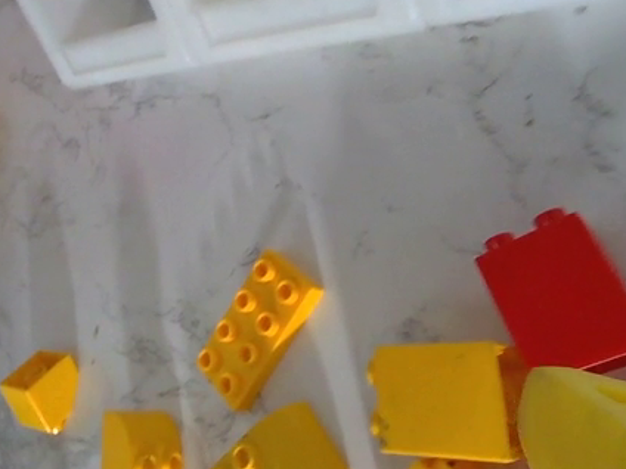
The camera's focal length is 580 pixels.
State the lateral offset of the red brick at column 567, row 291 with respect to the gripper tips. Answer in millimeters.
90 mm right.

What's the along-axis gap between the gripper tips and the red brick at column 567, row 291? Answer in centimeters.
About 6.0 cm.

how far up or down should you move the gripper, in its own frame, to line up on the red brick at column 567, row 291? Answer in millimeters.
23 mm down.

